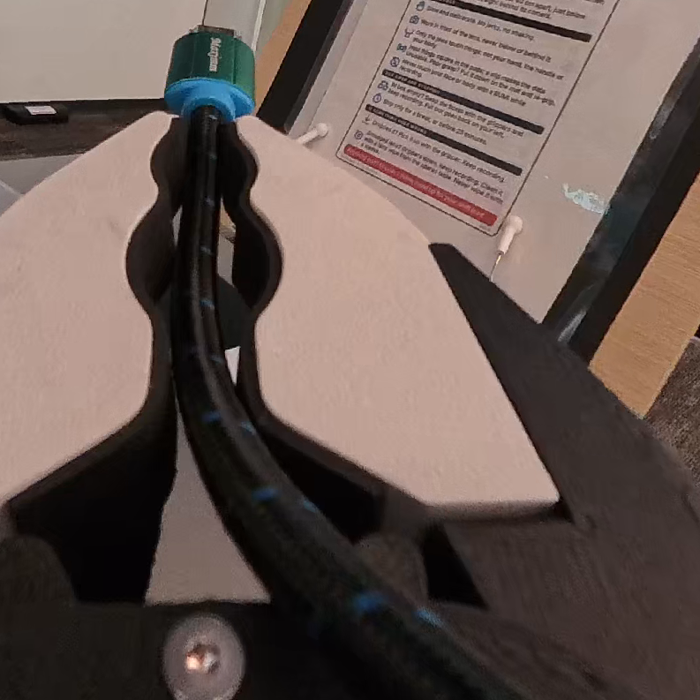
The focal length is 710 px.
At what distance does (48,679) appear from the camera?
2.10 inches

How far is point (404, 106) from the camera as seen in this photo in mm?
459

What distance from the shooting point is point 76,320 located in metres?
0.081

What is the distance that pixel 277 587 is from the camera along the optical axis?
6.6 cm

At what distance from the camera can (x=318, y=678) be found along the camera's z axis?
5.7 cm

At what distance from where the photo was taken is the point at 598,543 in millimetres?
72

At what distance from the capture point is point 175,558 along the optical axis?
1.445 ft
